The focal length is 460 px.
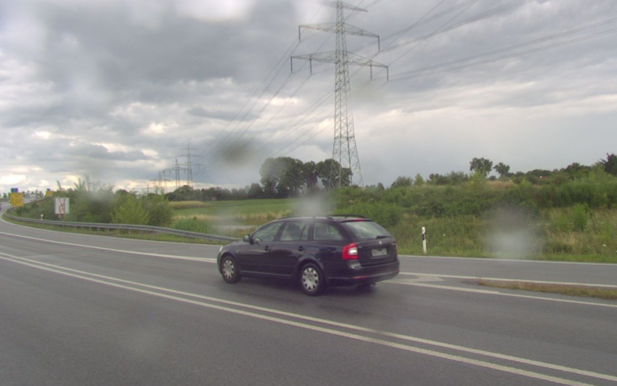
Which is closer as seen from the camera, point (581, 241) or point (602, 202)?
point (581, 241)

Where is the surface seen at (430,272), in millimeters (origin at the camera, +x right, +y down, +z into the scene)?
(1837, 1147, 6738)

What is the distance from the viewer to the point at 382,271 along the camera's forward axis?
7.53 m

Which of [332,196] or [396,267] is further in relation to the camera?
[332,196]

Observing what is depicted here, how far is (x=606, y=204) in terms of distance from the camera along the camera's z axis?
132 ft

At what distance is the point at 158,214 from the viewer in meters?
47.2

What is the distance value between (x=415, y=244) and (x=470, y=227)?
18.4 metres

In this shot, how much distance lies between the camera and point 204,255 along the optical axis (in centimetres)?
1825

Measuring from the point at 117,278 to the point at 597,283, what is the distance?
11106mm

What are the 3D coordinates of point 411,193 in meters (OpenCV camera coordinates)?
(12.06, 0.13, 52.64)

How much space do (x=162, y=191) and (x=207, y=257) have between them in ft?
117

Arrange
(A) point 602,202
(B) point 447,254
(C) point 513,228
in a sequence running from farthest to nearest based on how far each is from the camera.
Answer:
(A) point 602,202 → (C) point 513,228 → (B) point 447,254

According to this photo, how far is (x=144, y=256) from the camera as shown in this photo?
60.2 feet

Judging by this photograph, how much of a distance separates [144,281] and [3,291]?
8.99 feet

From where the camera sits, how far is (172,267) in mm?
14169

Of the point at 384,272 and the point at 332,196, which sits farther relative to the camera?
the point at 332,196

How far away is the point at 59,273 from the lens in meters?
13.0

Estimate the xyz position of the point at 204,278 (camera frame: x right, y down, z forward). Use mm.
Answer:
(-2502, 2025, 11401)

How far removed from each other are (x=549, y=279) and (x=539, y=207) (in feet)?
124

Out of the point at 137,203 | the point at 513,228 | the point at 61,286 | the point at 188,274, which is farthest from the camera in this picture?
the point at 137,203

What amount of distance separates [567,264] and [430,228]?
11.9 metres

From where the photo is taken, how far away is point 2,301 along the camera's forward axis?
8980mm

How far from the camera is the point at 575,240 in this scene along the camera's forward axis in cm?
1860
